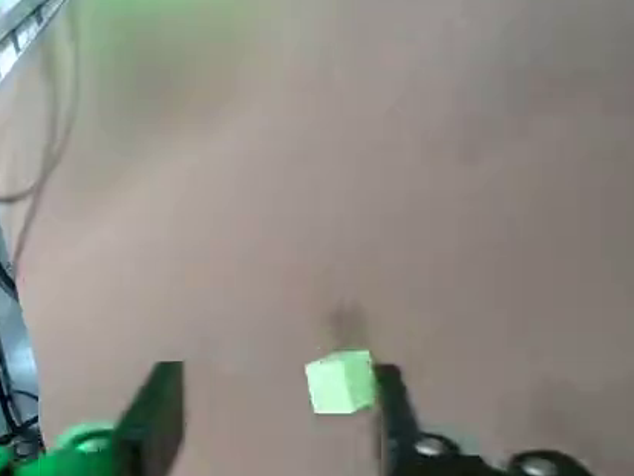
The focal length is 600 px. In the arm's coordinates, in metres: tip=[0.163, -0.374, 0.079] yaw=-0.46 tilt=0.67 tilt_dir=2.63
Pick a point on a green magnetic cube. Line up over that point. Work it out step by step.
Green magnetic cube: pixel (340, 377)
Going straight down, the gripper lands at: (429, 318)
Error right in the picture ≈ -0.026 m
Error up in the picture ≈ -0.023 m
Picture right, in the arm's axes = (cos(yaw), sin(yaw)) = (cos(-0.46), sin(-0.46)) = (0.896, -0.444)
Picture up, in the arm's axes = (-sin(yaw), cos(yaw)) = (0.444, 0.896)
Move = error right × picture right + error up × picture up = -0.026 × (0.896, -0.444) + (-0.023) × (0.444, 0.896) = (-0.034, -0.009) m
Goal = tip + move = (0.163, -0.374) + (-0.034, -0.009) = (0.129, -0.383) m
Length of the move = √((-0.034)² + (-0.009)²) = 0.035 m
Already lined up (within 0.02 m)? 0.035 ≥ 0.02, so no
